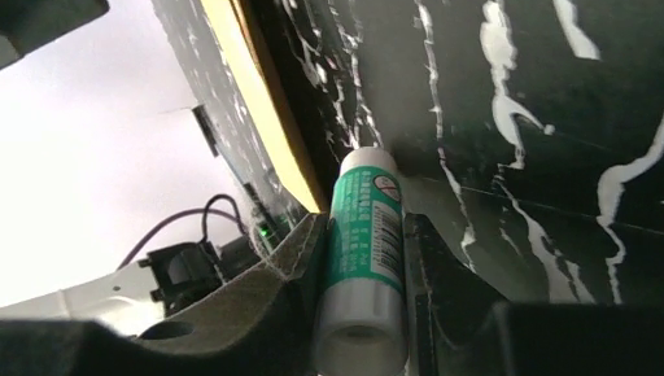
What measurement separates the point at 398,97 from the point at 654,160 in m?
0.080

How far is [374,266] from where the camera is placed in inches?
4.77

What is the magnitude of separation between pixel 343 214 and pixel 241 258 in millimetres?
525

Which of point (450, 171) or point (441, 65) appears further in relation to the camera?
point (450, 171)

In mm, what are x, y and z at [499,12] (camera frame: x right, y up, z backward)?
(28, 29, -89)

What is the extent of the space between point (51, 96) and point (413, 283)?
0.792 meters

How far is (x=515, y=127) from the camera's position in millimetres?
102

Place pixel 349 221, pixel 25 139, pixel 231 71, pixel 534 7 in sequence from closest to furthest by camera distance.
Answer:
pixel 534 7
pixel 349 221
pixel 231 71
pixel 25 139

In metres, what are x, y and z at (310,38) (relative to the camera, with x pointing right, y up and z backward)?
(-0.007, 0.051, -0.189)

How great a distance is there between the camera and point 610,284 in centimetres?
9.8

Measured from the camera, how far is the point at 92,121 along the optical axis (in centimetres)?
82.1

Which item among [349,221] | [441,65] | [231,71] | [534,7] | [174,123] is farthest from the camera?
[174,123]

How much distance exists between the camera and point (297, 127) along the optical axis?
274 mm

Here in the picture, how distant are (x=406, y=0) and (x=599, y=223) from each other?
0.060 m

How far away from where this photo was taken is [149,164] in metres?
0.893

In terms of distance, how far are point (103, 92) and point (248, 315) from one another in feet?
2.623

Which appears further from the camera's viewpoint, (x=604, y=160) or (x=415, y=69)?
(x=415, y=69)

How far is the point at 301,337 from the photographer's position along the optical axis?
10.5 centimetres

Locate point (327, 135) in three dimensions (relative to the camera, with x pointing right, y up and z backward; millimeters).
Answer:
(-1, 22, -233)

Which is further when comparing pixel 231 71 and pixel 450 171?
pixel 231 71

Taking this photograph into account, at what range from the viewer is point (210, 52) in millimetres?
443

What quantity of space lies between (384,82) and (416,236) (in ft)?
0.159

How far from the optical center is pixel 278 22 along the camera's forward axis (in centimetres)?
22.0
